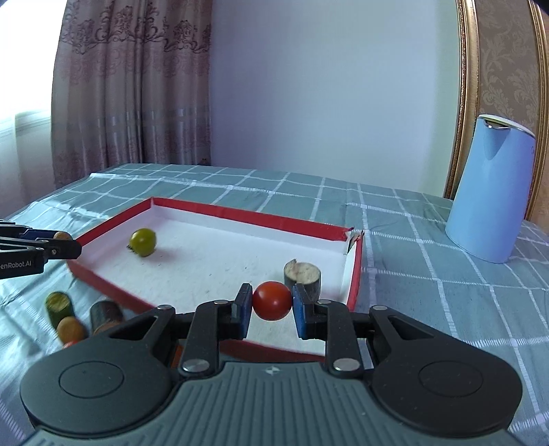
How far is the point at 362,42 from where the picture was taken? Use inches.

The depth is 32.2 inches.

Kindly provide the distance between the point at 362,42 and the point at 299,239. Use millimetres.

approx 992 millimetres

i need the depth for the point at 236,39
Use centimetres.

106.7 centimetres.

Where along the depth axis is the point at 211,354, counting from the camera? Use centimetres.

6.2 centimetres, roughly.

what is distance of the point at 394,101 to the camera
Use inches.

Looks like 34.0 inches.

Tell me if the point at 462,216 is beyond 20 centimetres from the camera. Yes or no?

Yes.

